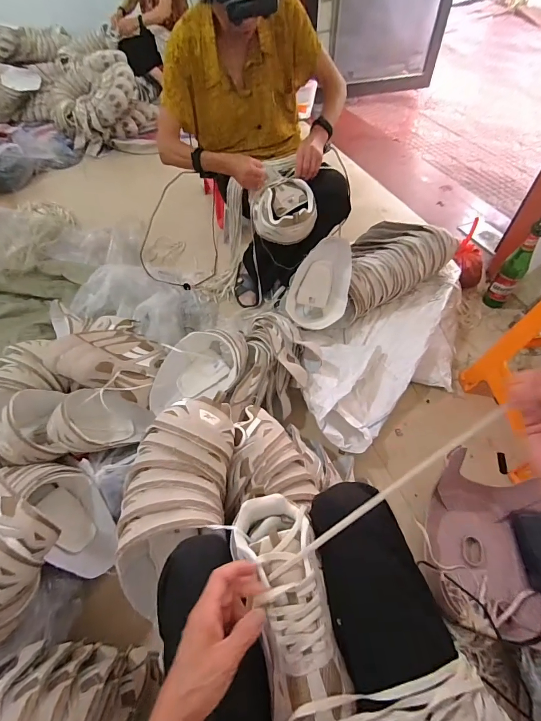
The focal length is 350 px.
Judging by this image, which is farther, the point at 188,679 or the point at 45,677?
the point at 45,677

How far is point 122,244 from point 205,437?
992 millimetres

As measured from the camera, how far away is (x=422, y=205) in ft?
5.85

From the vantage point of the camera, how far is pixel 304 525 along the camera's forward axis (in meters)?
0.45

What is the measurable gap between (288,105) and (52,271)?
93.7cm

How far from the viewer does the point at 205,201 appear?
1.68m

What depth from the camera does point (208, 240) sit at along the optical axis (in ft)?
5.03

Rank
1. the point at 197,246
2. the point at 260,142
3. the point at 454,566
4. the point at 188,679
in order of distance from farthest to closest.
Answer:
1. the point at 197,246
2. the point at 260,142
3. the point at 454,566
4. the point at 188,679

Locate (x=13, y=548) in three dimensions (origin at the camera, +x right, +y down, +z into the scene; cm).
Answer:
(-41.4, 30.2, 56.5)

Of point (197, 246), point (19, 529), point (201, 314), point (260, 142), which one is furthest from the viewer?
point (197, 246)

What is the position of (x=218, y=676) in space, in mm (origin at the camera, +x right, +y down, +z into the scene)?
(-46, 280, 311)

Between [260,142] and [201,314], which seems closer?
[260,142]

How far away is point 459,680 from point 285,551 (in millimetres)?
212

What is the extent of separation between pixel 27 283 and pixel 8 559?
3.124 ft

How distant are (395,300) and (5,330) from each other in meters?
1.20

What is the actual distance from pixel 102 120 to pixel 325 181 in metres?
1.77

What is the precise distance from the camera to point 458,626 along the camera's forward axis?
680 mm

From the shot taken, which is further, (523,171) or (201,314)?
(523,171)

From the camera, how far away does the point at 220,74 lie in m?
0.95

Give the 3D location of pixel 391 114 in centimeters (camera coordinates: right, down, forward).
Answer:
(78.1, -158.3, 225.9)

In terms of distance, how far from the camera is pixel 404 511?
2.830 feet

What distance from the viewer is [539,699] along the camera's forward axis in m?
0.61

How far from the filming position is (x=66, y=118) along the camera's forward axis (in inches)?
79.84
